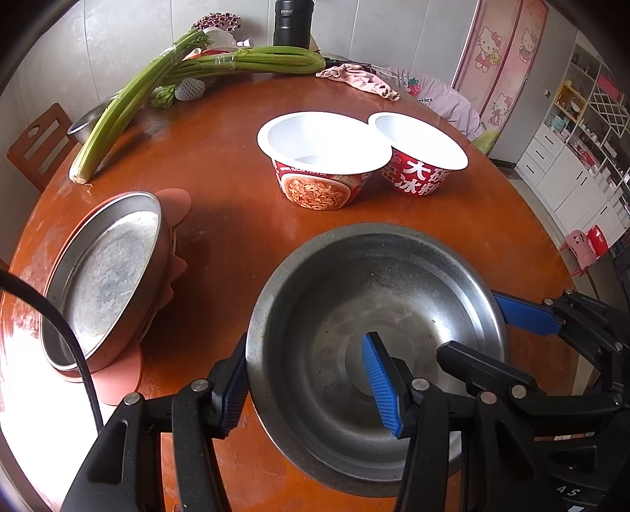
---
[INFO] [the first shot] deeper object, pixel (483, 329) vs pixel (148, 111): pixel (148, 111)
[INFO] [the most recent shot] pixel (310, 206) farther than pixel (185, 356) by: 63 mm
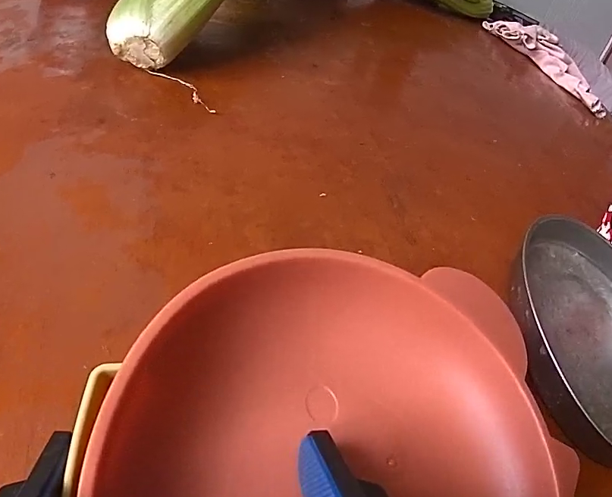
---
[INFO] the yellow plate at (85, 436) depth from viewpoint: 90 mm
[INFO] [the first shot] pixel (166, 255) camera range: 117 mm
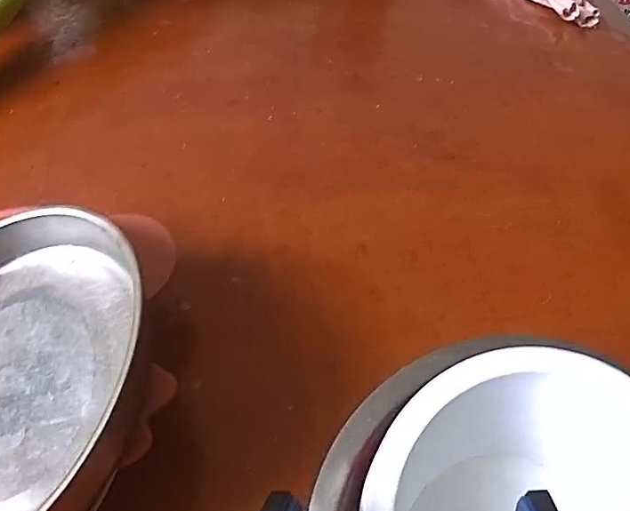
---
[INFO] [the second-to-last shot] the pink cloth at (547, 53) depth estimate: 541 mm
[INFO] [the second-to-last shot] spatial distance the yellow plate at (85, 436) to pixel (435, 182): 218 mm
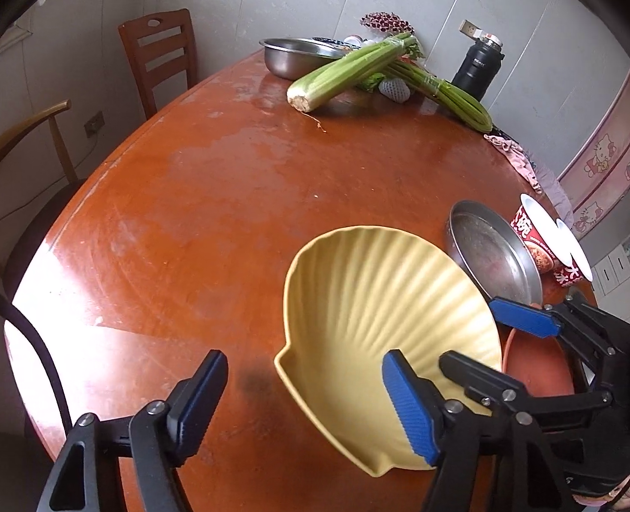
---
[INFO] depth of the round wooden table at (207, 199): 187 mm
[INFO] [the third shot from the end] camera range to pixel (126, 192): 180 mm
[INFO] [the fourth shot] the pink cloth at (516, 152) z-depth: 482 mm
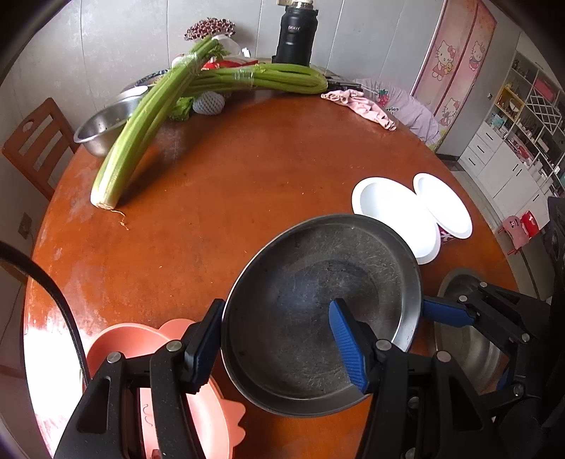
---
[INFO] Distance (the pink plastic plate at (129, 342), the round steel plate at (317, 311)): 151 mm
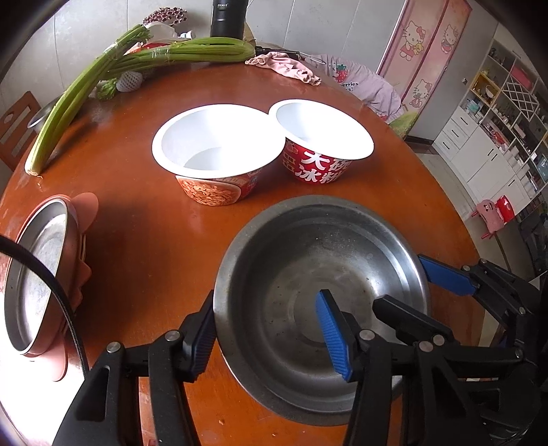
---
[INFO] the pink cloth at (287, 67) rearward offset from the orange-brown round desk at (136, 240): 220 mm
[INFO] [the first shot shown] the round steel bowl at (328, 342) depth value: 139 mm
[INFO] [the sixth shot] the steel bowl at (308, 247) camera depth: 151 mm
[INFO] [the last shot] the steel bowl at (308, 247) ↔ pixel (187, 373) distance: 115 mm
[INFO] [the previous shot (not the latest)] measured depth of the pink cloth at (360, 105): 421 mm
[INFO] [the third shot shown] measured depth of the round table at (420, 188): 280 mm
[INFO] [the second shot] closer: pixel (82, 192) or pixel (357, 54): pixel (82, 192)
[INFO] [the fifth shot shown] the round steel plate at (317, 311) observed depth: 133 mm
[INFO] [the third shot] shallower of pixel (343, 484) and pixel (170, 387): pixel (343, 484)
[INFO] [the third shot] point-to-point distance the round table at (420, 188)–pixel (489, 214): 38 mm
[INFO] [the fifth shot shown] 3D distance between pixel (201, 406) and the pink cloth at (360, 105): 608 mm
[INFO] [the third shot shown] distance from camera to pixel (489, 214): 272 mm
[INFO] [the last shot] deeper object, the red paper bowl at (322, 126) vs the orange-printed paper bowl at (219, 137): the red paper bowl
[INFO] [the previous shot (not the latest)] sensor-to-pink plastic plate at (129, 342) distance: 132 mm
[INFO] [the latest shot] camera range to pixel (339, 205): 138 mm
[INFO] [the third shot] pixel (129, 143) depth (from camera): 291 mm
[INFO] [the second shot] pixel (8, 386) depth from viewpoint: 114 mm
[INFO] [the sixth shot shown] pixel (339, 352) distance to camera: 76 mm
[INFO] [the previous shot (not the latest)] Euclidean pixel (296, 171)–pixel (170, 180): 173 mm
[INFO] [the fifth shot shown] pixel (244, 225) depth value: 230 mm
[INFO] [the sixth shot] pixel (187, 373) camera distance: 64 mm
